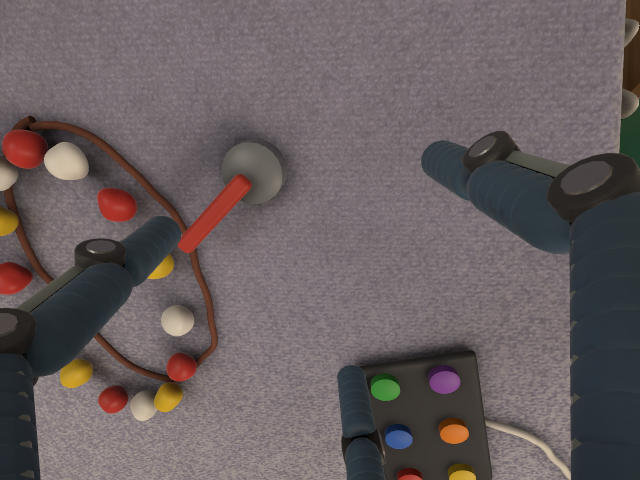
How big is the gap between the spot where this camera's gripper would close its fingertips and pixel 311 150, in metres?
0.115

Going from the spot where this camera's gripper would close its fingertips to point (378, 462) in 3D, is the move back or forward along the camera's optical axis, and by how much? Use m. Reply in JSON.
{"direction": "back", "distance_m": 0.022}

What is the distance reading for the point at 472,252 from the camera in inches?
10.68

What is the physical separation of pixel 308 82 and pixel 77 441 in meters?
0.482

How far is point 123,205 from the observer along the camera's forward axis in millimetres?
256

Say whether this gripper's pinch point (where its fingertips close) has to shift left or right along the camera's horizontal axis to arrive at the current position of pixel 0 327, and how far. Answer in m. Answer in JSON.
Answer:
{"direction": "left", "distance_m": 0.071}

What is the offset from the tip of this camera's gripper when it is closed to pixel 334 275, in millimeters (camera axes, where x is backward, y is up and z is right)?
(-124, -18, 13)

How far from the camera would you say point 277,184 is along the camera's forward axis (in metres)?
0.244

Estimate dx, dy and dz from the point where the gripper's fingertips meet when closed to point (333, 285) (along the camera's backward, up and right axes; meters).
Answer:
(-0.128, -0.027, 0.012)

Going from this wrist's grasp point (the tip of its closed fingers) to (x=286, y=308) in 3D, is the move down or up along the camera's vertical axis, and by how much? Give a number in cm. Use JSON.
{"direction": "down", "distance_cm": 4.9}

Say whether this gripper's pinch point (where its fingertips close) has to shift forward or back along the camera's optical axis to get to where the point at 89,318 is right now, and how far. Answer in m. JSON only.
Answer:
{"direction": "back", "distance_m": 0.073}

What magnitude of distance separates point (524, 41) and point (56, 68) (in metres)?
0.315

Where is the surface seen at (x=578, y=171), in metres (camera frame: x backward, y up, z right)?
(-0.069, 0.014, 0.052)

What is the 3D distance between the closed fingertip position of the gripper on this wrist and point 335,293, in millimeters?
136

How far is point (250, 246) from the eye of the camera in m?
0.287

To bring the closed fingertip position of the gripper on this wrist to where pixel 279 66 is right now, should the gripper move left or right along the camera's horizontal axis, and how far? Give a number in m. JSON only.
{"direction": "left", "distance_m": 0.026}

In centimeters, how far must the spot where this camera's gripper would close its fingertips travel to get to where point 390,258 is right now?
12.7

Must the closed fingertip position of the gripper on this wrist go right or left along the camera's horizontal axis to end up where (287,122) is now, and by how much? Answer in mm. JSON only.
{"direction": "left", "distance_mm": 22}

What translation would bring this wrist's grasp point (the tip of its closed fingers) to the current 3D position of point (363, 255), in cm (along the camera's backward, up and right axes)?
(-11.4, 0.0, 3.6)

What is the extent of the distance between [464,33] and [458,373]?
10.38 inches
